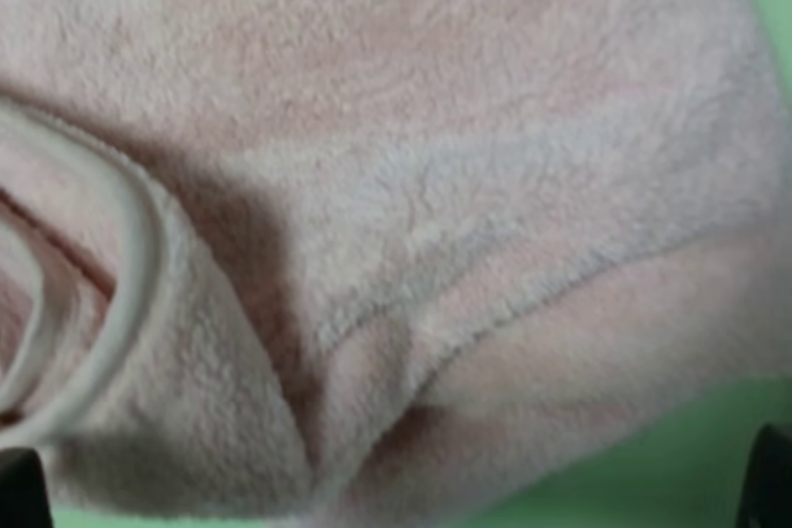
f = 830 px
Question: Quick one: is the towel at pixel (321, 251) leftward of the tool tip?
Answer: Yes

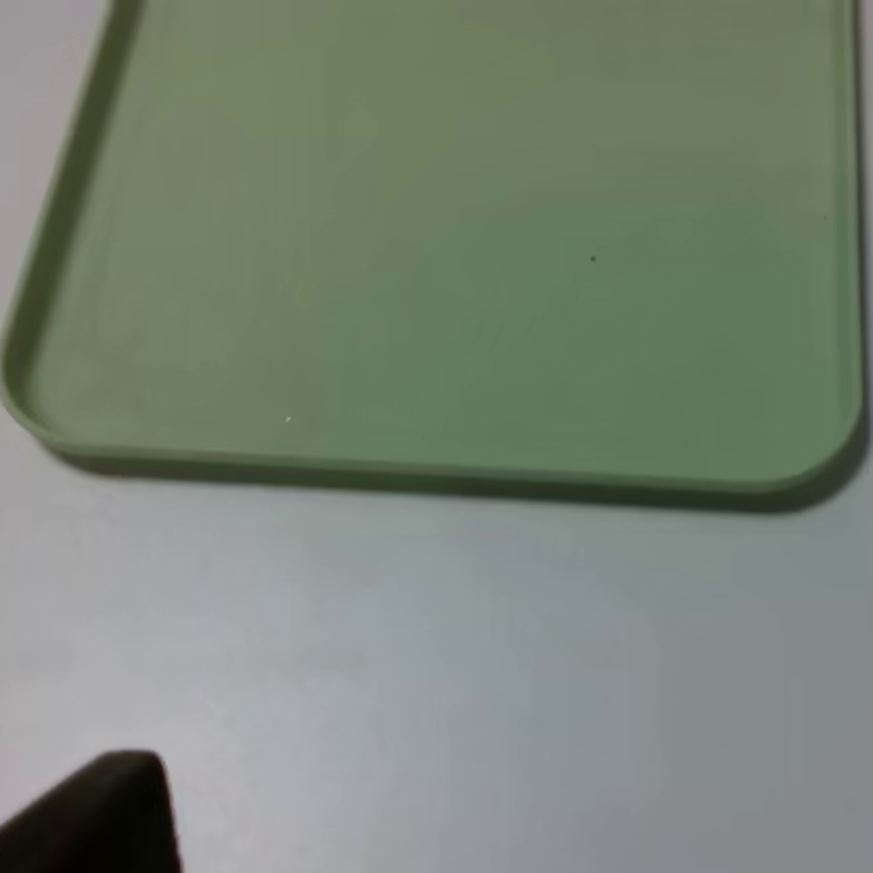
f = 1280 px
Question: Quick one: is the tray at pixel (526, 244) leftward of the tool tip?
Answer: Yes

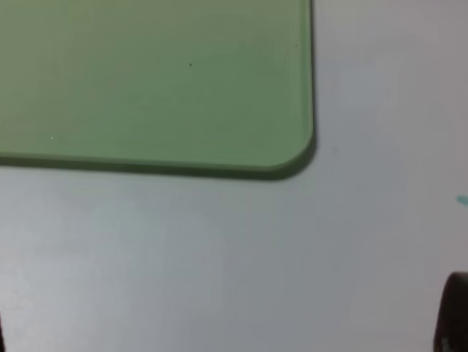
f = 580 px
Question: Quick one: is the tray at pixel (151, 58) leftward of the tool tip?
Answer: Yes

